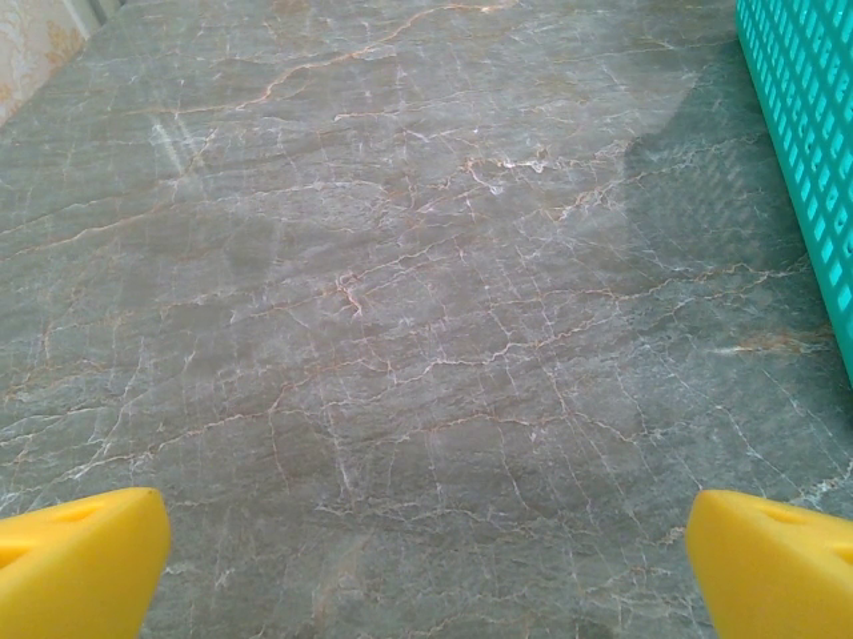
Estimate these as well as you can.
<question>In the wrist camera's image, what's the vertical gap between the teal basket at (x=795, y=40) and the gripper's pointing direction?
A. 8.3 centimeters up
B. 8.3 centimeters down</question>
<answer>A</answer>
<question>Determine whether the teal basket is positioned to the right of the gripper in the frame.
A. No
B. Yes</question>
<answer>B</answer>
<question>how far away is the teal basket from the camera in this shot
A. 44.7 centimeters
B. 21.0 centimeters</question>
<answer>B</answer>
